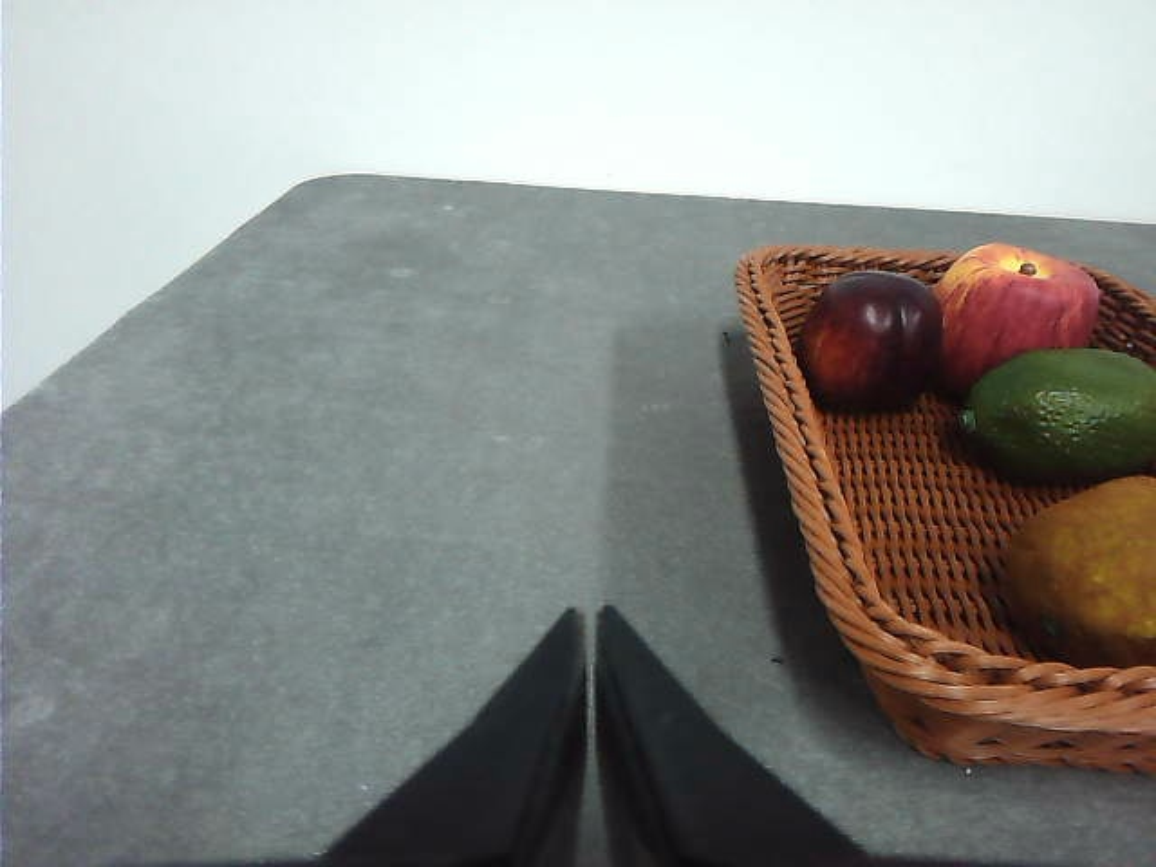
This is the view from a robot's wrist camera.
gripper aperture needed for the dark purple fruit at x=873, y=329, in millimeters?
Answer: 60 millimeters
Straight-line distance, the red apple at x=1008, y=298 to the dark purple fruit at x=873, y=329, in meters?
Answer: 0.060 meters
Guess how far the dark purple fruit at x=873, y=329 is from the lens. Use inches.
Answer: 14.1 inches
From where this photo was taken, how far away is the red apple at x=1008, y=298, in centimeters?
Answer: 35.8 centimeters
